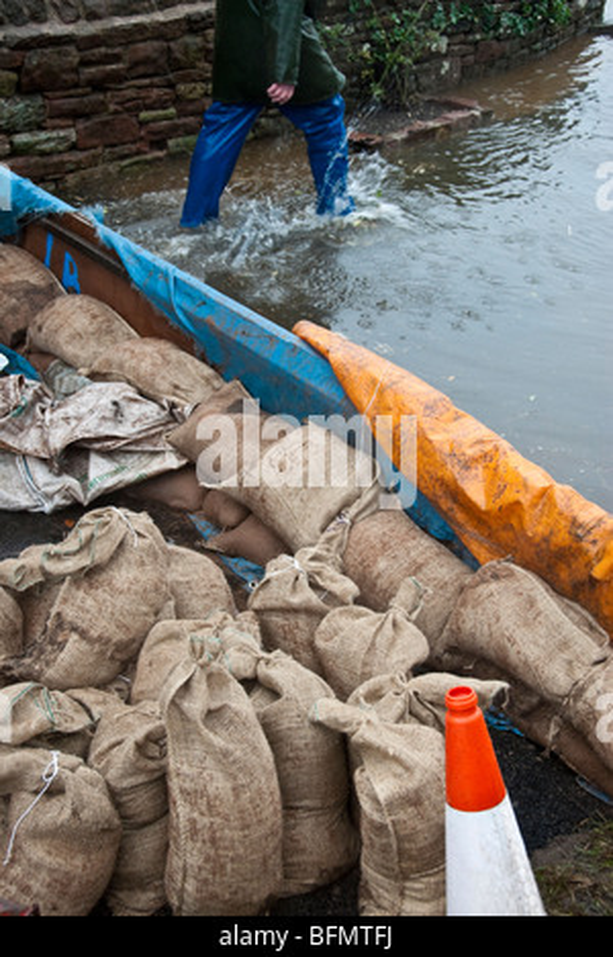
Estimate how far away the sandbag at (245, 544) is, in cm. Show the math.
Edges: (206, 549), (256, 517)
True span ≈ 21.5 cm
Span in pixels = √((256 − 206)² + (549 − 517)²) = 59 px
Focal length ≈ 970 px
Depth = focal length × true span / span in pixels = 970 × 21.5 / 59 = 353.5 cm
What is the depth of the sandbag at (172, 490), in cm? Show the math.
Edges: (127, 495), (196, 475)
True span ≈ 28.7 cm
Span in pixels = √((196 − 127)² + (495 − 475)²) = 72 px
Depth = focal length × true span / span in pixels = 970 × 28.7 / 72 = 386.7 cm
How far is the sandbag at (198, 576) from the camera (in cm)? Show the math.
Edges: (183, 547), (183, 619)
True span ≈ 22.8 cm
Span in pixels = 619 − 547 = 72 px
Depth = focal length × true span / span in pixels = 970 × 22.8 / 72 = 307.2 cm
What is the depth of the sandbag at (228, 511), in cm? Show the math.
Edges: (205, 491), (242, 522)
True span ≈ 18.3 cm
Span in pixels = √((242 − 205)² + (522 − 491)²) = 48 px
Depth = focal length × true span / span in pixels = 970 × 18.3 / 48 = 369.8 cm
